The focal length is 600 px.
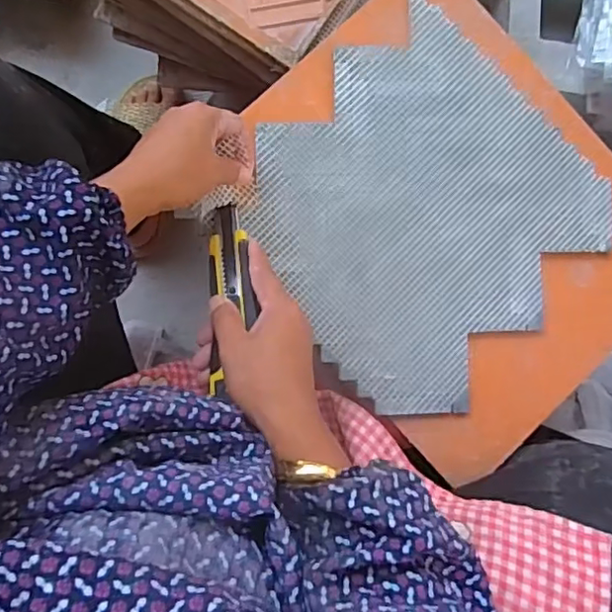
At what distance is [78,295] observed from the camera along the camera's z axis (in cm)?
32.5

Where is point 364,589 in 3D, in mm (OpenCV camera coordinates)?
(28, 139, 320)

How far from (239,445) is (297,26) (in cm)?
34.1

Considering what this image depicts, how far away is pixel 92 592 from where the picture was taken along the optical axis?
246 mm

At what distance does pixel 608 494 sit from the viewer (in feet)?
1.392

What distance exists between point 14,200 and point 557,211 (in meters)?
0.404

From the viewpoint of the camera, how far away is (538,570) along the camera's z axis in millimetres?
393

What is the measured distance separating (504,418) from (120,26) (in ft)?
1.776

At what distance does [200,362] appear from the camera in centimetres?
42.4

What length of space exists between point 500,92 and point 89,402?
15.14 inches

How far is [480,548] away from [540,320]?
0.185m

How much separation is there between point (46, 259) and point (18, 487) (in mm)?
116

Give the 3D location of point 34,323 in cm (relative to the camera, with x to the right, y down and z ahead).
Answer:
(-14.3, 0.7, 31.1)

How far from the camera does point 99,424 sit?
333 millimetres

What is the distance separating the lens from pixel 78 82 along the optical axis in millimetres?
707

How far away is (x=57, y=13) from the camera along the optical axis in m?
0.677

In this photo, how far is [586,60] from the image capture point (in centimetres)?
64.4

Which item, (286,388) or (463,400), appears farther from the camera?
(463,400)

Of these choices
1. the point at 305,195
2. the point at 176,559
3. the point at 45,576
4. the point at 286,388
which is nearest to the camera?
the point at 45,576

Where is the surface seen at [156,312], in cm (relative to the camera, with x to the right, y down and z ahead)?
(-19.1, 0.3, 75.4)

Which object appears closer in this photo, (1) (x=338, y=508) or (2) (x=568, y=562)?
(1) (x=338, y=508)

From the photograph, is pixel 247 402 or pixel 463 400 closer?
pixel 247 402

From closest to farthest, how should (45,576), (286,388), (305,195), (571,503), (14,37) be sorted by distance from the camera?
(45,576) → (286,388) → (571,503) → (305,195) → (14,37)
